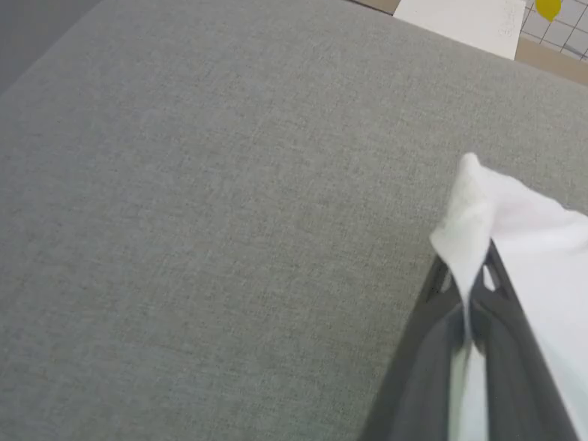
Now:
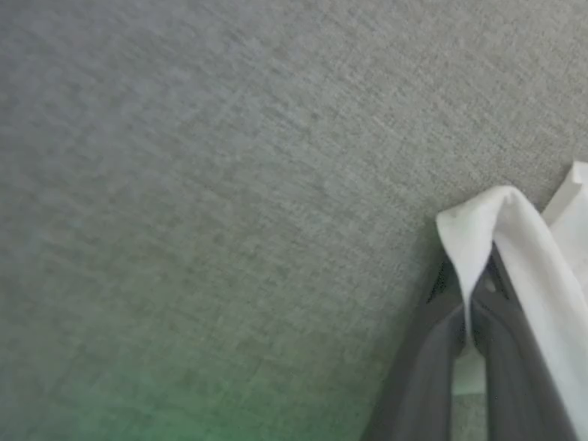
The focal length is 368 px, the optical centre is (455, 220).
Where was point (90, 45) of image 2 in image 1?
out of view
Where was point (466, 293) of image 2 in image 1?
on the gripper
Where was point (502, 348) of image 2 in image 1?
on the gripper
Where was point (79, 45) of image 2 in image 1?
out of view
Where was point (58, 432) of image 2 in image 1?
out of view
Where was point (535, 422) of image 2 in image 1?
on the gripper
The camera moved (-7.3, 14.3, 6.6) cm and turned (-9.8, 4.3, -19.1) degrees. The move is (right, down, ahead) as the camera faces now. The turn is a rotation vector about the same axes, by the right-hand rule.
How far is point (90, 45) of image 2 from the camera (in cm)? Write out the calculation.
Same point in image 1: out of view, so can't triangulate
Estimated depth ≈ 6.9 cm
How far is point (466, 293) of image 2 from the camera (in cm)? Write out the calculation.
Same point in image 1: it moves with the camera, so can't triangulate
Estimated depth ≈ 8.5 cm
